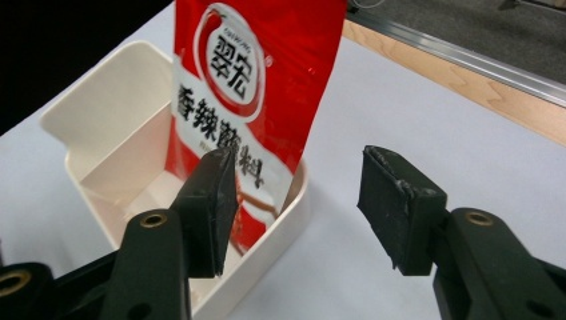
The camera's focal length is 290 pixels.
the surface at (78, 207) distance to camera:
32.2 centimetres.
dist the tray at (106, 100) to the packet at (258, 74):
20.5 centimetres.
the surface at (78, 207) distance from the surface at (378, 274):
32.0 centimetres.
